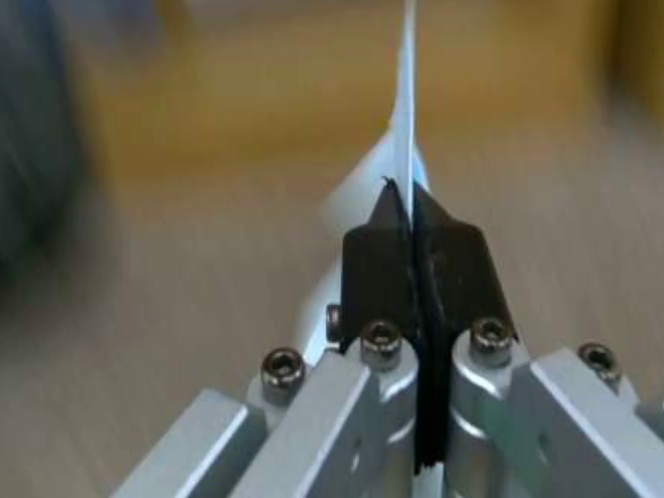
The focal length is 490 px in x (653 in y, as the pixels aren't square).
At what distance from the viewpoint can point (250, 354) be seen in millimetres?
465

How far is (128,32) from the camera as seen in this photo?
636 mm

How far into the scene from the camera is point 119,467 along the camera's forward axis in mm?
422

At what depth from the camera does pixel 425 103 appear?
1.706 feet
